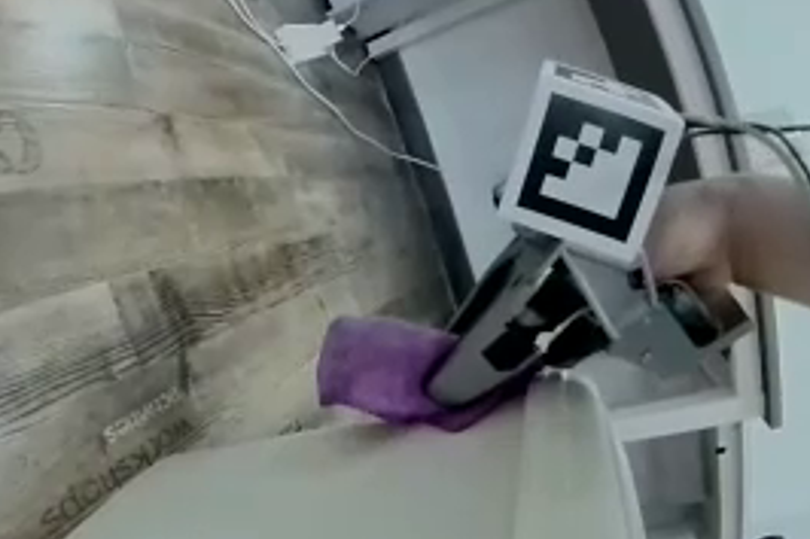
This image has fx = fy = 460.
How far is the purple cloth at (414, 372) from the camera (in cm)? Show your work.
True span ≈ 6.2 cm
Endpoints: (404, 425), (424, 327)
Span in the image = sqrt((424 - 404)^2 + (425 - 327)^2) = 100 px
Distance = focal length * true span / span in the image = 460 * 6.2 / 100 = 28.5 cm
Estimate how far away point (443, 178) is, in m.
1.533
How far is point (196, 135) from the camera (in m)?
0.595
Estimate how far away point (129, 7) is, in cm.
51.2
